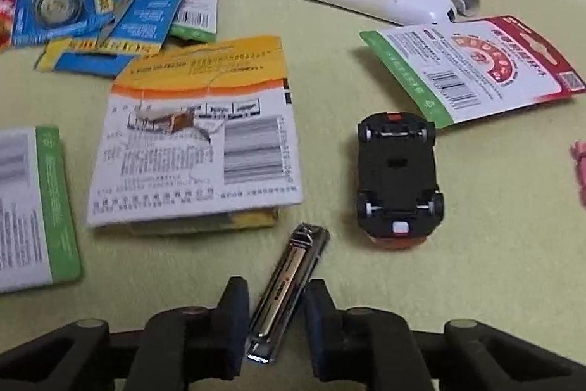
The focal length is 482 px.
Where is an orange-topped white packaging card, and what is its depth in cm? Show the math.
Position in the image: (198, 138)
Endpoints: (99, 143), (295, 127)
Span in pixels = √((295 - 99)² + (143 - 127)²) = 197 px
Actual span ≈ 7.7 cm
Distance from the camera = focal length · actual span / span in pixels = 482 · 7.7 / 197 = 18.8 cm
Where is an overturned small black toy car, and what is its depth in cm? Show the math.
Position in the image: (397, 176)
Endpoints: (356, 176), (436, 176)
Span in pixels = 436 - 356 = 80 px
Actual span ≈ 3.1 cm
Distance from the camera = focal length · actual span / span in pixels = 482 · 3.1 / 80 = 18.7 cm
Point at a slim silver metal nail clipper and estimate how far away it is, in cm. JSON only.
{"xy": [288, 293], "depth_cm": 14.6}
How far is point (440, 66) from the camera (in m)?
0.236
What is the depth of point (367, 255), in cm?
17.4
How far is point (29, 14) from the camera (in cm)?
26.8
